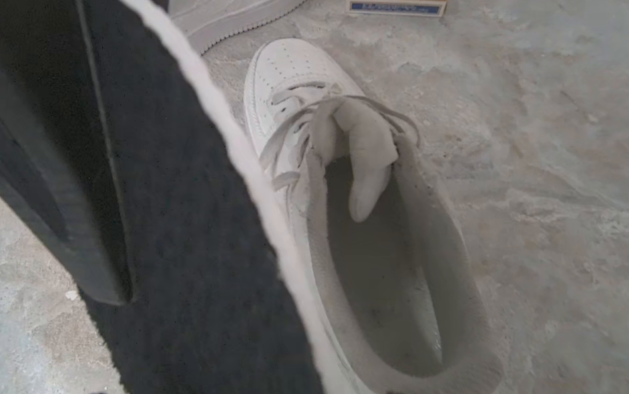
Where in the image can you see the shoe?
(370, 219)

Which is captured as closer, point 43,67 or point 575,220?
point 43,67

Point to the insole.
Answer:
(212,287)

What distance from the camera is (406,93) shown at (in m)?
0.398

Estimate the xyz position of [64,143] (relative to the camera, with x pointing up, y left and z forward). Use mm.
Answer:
(9, 44, 73)

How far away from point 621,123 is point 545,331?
175mm

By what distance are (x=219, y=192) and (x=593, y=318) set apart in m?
0.319

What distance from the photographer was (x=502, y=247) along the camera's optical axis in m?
0.339

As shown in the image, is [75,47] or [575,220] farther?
[575,220]

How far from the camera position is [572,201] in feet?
1.167

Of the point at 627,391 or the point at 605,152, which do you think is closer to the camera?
the point at 627,391

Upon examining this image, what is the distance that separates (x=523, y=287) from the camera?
0.327 metres

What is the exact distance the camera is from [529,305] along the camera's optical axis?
1.058ft

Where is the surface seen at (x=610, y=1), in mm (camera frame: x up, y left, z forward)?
(168, -264, 448)

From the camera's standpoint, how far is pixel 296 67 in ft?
1.006

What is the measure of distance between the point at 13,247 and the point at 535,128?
1.385 ft

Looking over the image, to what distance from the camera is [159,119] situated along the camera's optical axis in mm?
69

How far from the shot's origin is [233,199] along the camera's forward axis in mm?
68

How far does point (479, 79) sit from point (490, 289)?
17.0 centimetres
